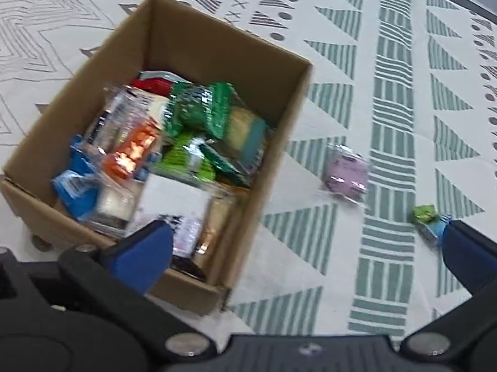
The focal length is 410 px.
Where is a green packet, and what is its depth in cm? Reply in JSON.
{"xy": [198, 107], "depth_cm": 31.5}
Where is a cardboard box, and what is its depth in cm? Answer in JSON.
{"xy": [168, 35], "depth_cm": 34.7}
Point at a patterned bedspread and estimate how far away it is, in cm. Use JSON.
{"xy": [463, 120], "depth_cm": 53.1}
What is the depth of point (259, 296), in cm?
30.7
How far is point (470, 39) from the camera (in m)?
0.663
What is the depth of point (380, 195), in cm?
41.0
